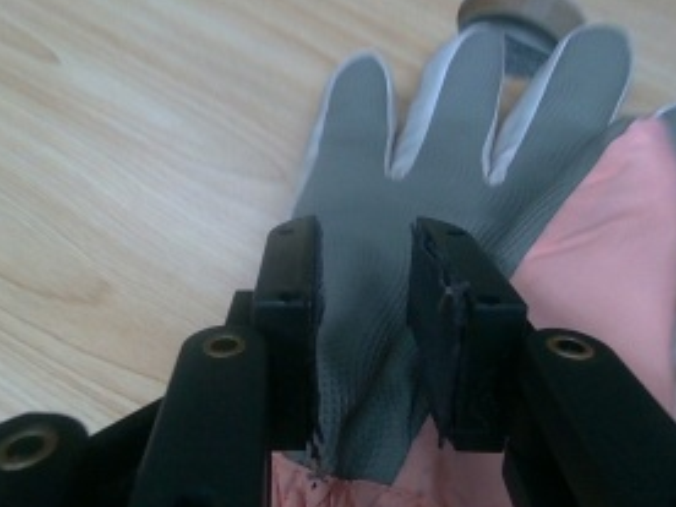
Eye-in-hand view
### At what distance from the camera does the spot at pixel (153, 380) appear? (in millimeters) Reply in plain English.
149 mm from the camera.

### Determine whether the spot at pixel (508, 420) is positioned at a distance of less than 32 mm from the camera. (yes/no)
no

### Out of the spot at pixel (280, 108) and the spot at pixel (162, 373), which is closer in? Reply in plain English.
The spot at pixel (162, 373) sits closer.

